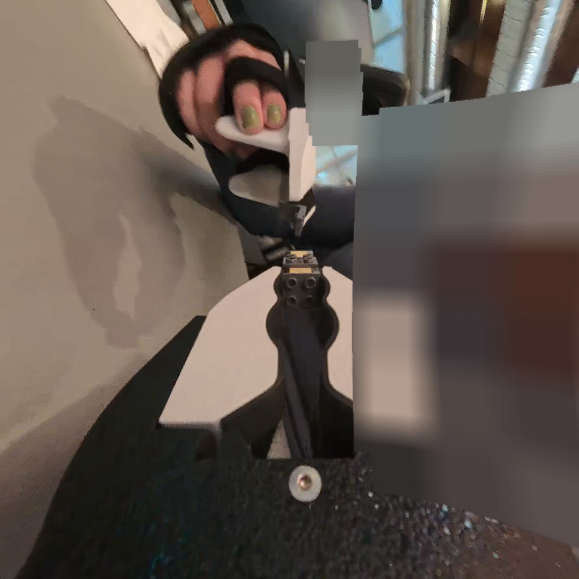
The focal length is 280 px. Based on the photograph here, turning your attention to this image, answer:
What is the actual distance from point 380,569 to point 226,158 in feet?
1.054

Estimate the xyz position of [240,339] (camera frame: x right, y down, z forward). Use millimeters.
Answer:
(-15, 15, 87)

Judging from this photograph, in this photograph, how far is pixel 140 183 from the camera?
0.752 feet

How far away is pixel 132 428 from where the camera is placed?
0.207 ft

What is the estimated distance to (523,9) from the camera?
2.000 m

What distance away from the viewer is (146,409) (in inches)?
2.64

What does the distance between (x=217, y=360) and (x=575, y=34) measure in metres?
3.804

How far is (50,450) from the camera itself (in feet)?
0.337

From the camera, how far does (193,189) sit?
1.078ft

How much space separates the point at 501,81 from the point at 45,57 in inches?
138.78

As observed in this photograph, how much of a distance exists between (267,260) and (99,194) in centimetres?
51.1

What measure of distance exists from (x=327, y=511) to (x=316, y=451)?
320 mm

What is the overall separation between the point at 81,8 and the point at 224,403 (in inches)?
15.31

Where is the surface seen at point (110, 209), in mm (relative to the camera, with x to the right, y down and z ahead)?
(-114, -52, 185)

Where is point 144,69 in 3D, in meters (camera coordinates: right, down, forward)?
(-0.174, -0.268, 0.345)

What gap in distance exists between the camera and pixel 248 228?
1.397 ft

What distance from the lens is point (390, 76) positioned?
0.716 feet

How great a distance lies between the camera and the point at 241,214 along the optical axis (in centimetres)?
39.8
